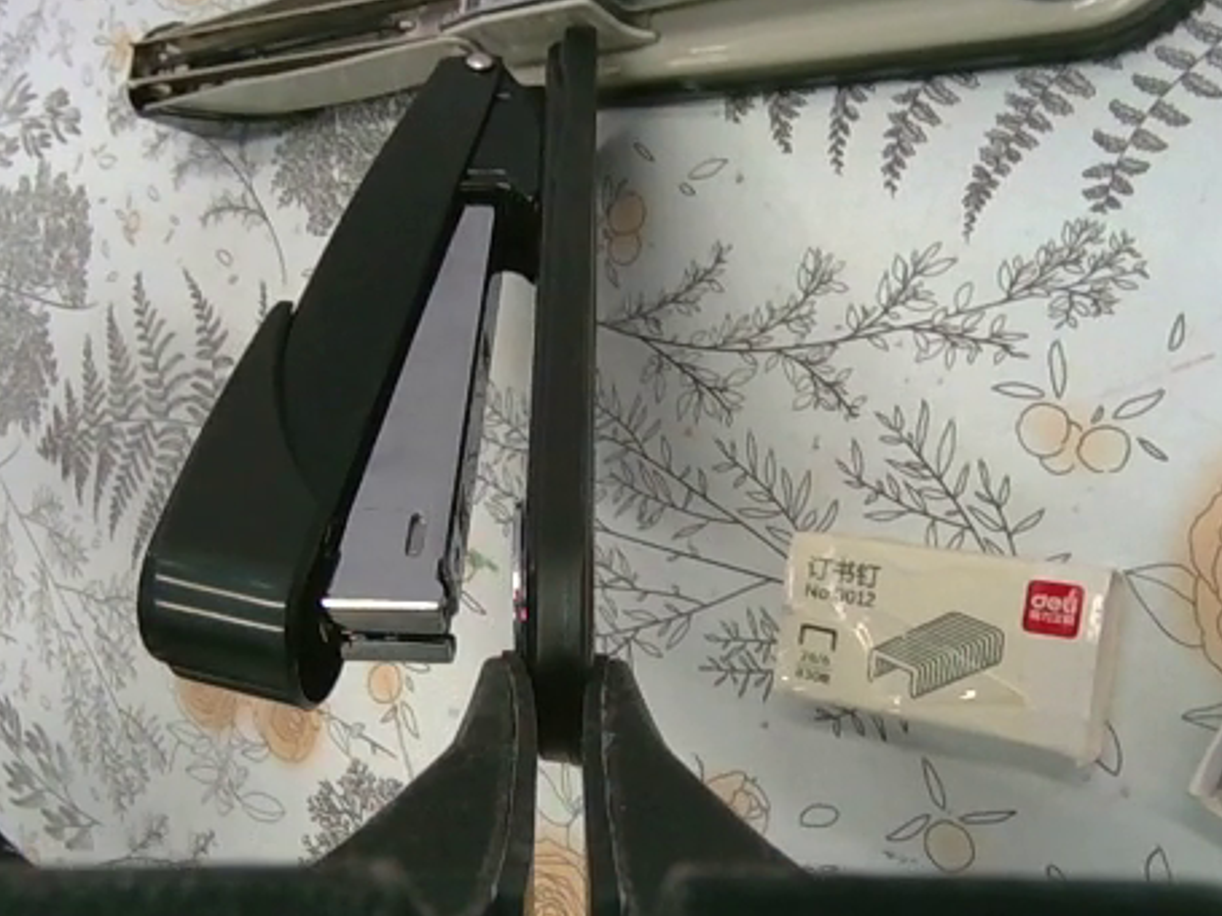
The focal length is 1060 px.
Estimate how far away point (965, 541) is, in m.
0.192
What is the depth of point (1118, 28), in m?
0.175
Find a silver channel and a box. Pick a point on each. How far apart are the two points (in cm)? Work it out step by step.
Silver channel: pixel (396, 589), depth ≈ 14.4 cm
Box: pixel (987, 651), depth ≈ 17.2 cm
Difference across the image ≈ 9.2 cm
Depth difference = 17.2 - 14.4 = 2.8 cm
Total distance = sqrt(difference across the image^2 + depth difference^2) = sqrt(9.2^2 + 2.8^2) = 9.6 cm
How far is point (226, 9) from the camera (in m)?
0.335
